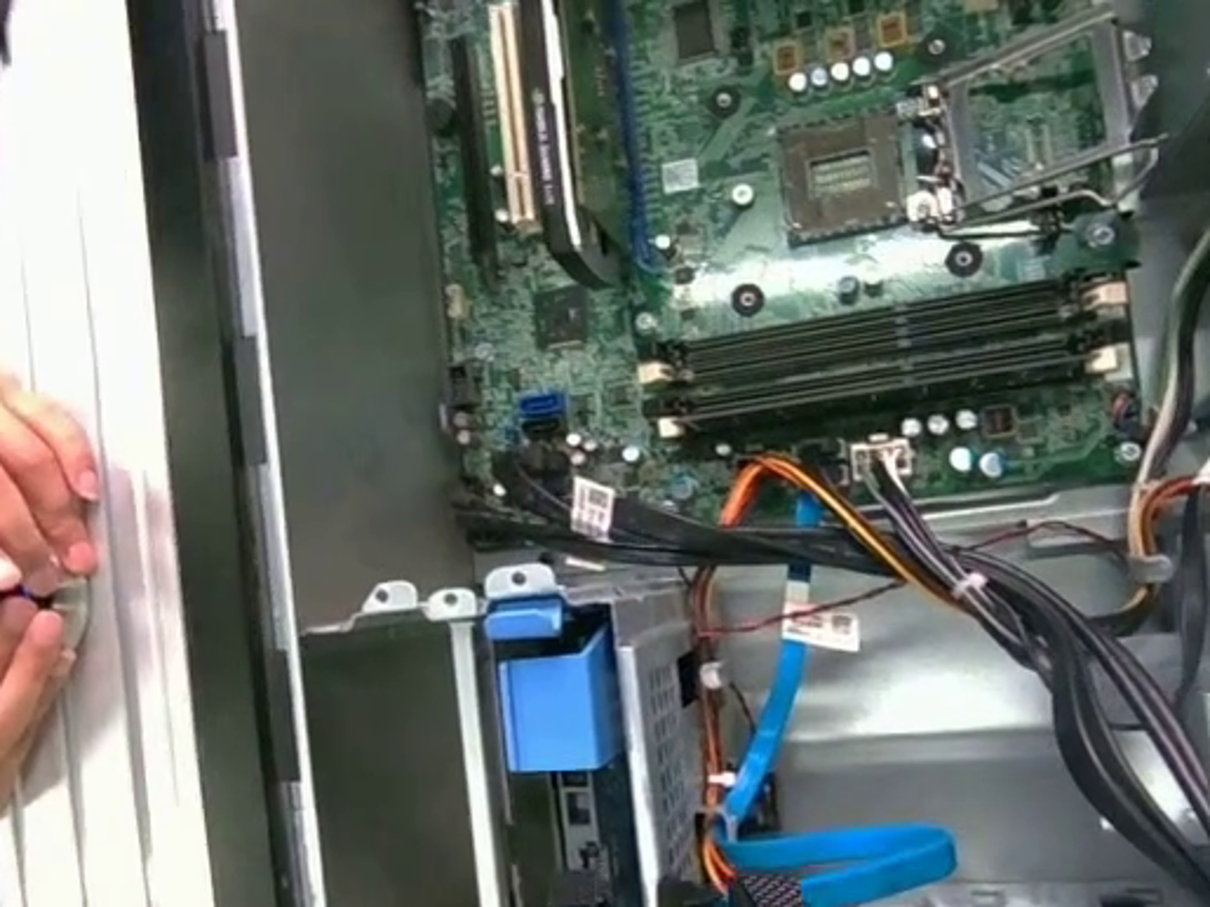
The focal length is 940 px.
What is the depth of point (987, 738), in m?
0.335
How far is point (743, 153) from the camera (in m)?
0.342
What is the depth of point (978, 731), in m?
0.336
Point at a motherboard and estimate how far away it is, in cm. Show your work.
Position in the image: (797, 217)
Edge pixels: (442, 249), (1135, 249)
Span in the image = 1135 - 442 = 693 px
True span ≈ 25.4 cm
Distance from the camera = focal length · true span / span in the image = 940 · 25.4 / 693 = 34.5 cm
